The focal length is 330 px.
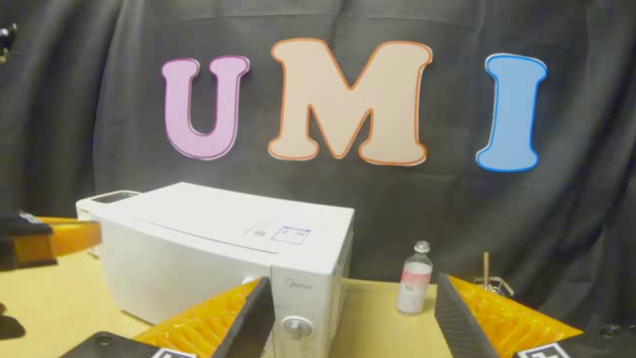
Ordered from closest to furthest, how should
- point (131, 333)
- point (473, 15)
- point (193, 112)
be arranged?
point (131, 333)
point (473, 15)
point (193, 112)

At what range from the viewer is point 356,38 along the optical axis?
24.89 inches

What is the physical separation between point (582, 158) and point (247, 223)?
0.746 meters

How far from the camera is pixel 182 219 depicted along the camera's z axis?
1.581 feet

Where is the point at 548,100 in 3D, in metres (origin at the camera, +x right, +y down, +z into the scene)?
(0.521, -0.193, 0.558)

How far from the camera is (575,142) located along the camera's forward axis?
55.5cm

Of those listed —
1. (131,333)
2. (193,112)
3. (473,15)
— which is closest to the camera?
(131,333)

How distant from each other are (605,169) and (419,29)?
2.040 feet

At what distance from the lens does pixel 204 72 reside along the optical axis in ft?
2.398

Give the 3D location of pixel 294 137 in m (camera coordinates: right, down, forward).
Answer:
(-0.055, -0.105, 0.716)

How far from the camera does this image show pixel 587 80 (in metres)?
0.512

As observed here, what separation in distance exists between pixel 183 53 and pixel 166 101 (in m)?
0.150

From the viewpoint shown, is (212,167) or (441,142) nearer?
(441,142)

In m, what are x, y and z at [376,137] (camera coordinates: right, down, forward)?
(0.126, -0.100, 0.672)

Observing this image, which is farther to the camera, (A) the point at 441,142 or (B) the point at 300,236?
(A) the point at 441,142

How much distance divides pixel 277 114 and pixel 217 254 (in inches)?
16.86

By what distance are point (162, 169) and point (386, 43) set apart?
697 millimetres

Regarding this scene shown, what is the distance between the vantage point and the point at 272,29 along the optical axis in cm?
67.3

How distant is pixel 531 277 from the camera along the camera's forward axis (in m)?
0.668

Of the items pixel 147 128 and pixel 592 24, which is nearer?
pixel 592 24

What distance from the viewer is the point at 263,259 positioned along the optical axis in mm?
385

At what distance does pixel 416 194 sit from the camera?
683mm

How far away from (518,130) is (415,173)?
264 mm
